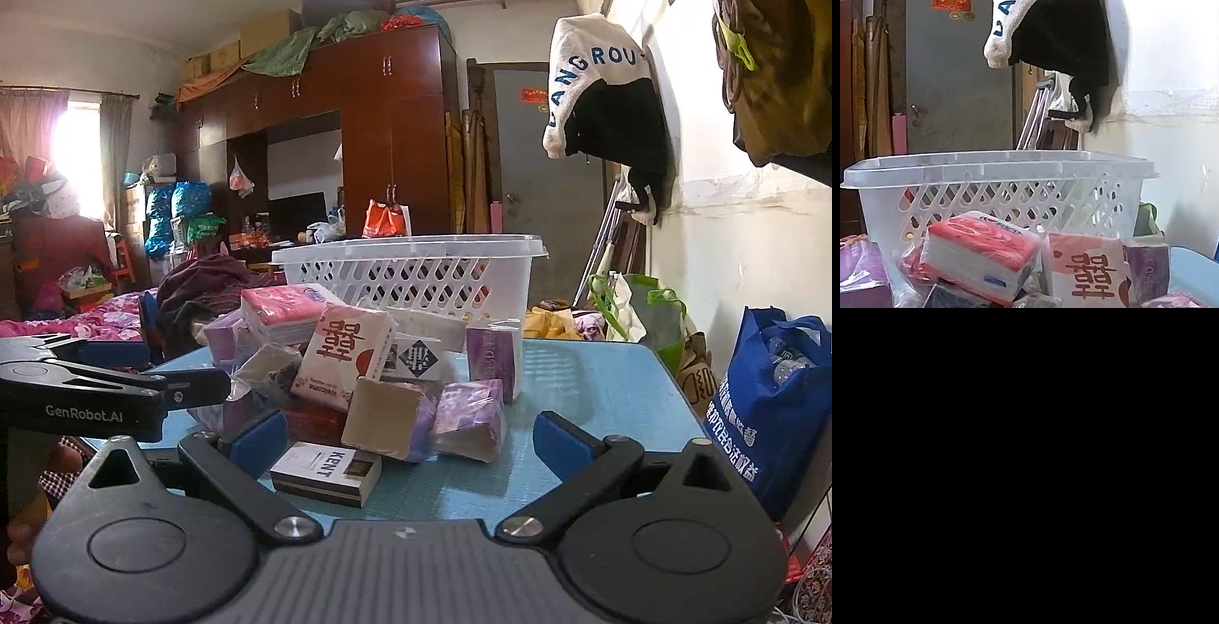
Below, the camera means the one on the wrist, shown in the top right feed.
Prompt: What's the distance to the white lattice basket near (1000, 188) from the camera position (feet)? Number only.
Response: 1.1

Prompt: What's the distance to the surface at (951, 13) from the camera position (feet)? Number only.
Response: 9.1

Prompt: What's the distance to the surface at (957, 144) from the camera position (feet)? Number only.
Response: 9.3

